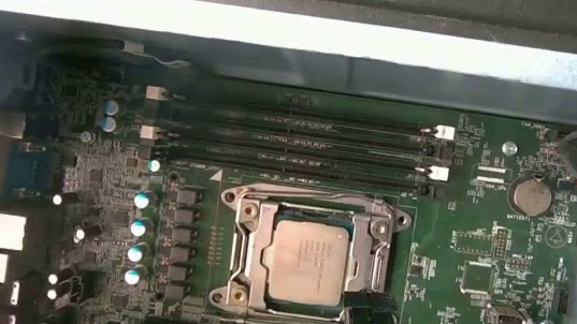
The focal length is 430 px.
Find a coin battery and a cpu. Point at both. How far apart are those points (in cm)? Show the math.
Coin battery: at (530, 195), depth ≈ 22.7 cm
Cpu: at (309, 254), depth ≈ 22.6 cm
Gap across the image ≈ 12.2 cm
Depth gap = 22.7 - 22.6 = 0.1 cm
Total distance = √(gap across the image² + depth gap²) = √(12.2² + 0.1²) = 12.2 cm
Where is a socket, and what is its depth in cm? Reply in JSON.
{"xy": [249, 226], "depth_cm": 23.1}
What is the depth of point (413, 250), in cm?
23.4
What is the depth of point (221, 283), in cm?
23.4
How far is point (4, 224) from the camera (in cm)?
20.4
